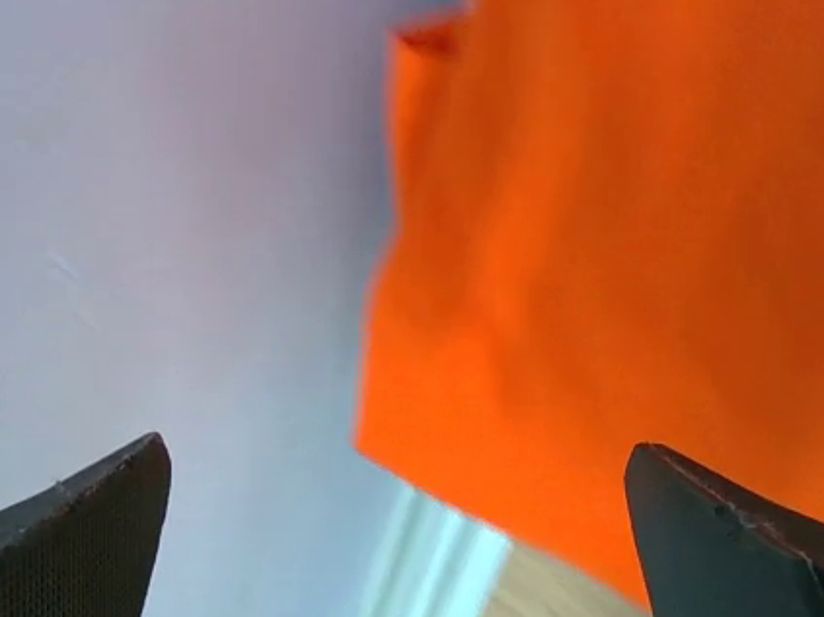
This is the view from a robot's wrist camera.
Q1. sideways offset the orange t-shirt at (721,139) vs gripper
A. 7 cm left B. 7 cm right
A1. B. 7 cm right

Q2. How much does the wrist need to advance for the fingertips to be even with the orange t-shirt at (721,139)?
A. 7 cm B. 15 cm C. 30 cm
A2. A. 7 cm

